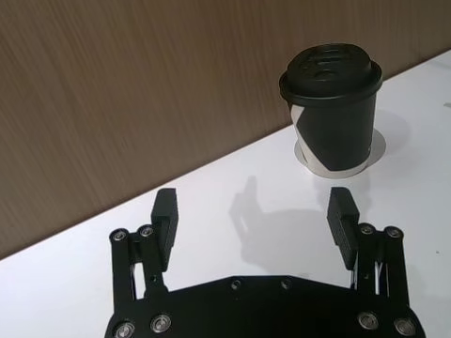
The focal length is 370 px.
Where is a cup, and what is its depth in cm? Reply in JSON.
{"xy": [331, 82], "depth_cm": 29.5}
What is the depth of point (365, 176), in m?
0.35
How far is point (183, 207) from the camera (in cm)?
36.5
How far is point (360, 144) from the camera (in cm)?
33.0
